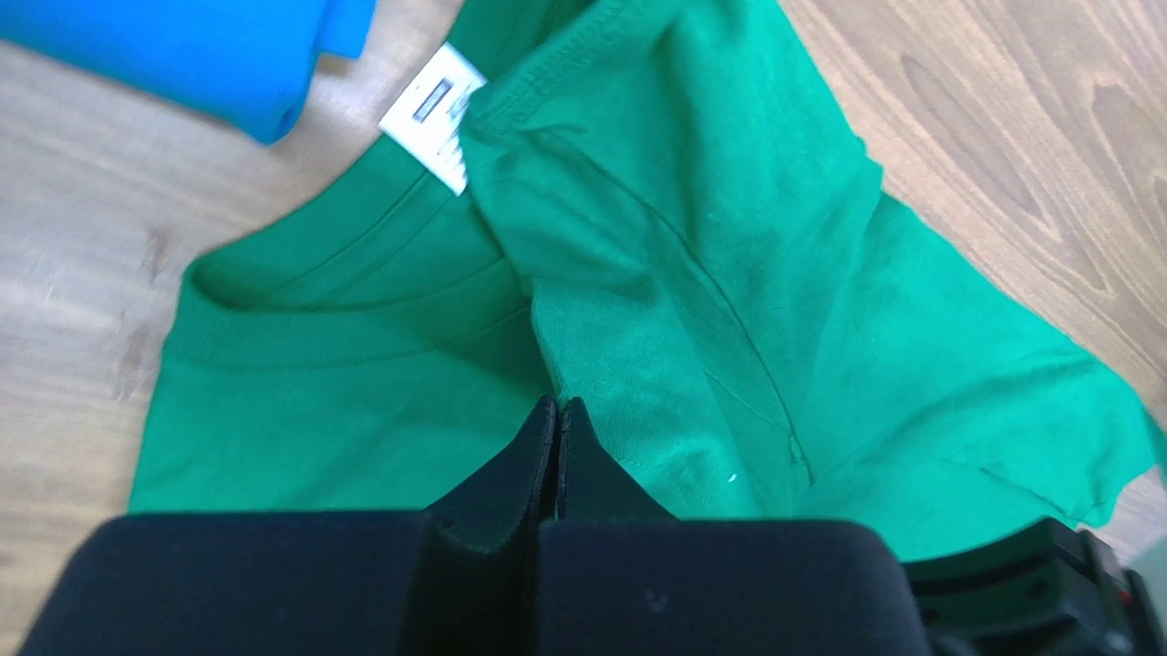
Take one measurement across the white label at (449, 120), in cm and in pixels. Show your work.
Real size ~ 3.3 cm
Opposite edges: (417, 158), (485, 80)
Apparent size = sqrt((485 - 417)**2 + (158 - 80)**2) = 103 px
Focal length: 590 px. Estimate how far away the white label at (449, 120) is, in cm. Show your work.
Distance = focal length * real size / apparent size = 590 * 3.3 / 103 = 18.9 cm
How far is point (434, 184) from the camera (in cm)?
18.8
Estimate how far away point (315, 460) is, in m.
0.195
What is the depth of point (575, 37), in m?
0.187
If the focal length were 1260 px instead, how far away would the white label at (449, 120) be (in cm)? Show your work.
Distance = focal length * real size / apparent size = 1260 * 3.3 / 103 = 40.4 cm
